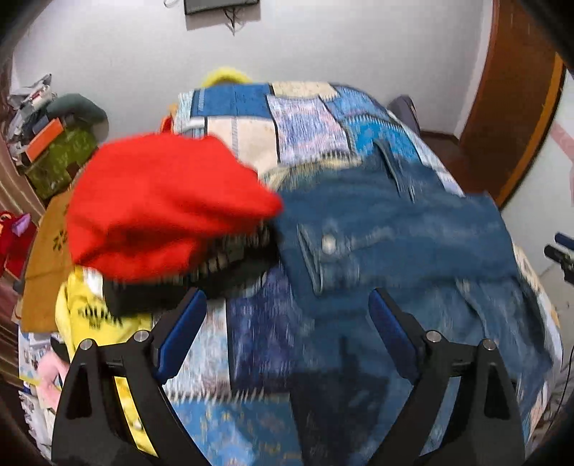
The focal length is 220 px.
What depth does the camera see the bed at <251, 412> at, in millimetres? 182mm
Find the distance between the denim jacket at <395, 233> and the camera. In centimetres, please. 25.4cm
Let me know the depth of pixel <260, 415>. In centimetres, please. 17.8cm
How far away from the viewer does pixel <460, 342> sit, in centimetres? 16.2cm
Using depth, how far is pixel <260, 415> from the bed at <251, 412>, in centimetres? 1.2cm
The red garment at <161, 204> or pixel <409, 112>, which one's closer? the red garment at <161, 204>
